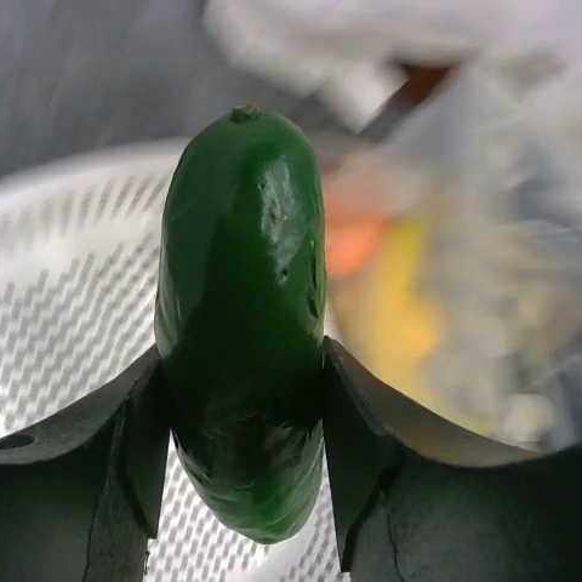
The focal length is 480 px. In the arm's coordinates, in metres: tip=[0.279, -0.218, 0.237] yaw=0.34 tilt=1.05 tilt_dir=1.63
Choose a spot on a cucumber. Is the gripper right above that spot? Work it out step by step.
Cucumber: at (241, 284)
Going straight down, the gripper lands at: (247, 352)
Gap right in the image: about -0.022 m
Gap up in the image: about 0.015 m
Image right, in the arm's axes = (cos(yaw), sin(yaw)) = (cos(0.34), sin(0.34)) = (0.943, 0.333)
Image up, in the arm's axes = (-sin(yaw), cos(yaw)) = (-0.333, 0.943)
Move = gap right * image right + gap up * image up = -0.022 * (0.943, 0.333) + 0.015 * (-0.333, 0.943) = (-0.026, 0.007) m
Target = tip + move = (0.279, -0.218) + (-0.026, 0.007) = (0.253, -0.211) m
Length of the move = sqrt((-0.026)^2 + 0.007^2) = 0.027 m
Lined up (within 0.02 m)? 0.027 >= 0.02, so no
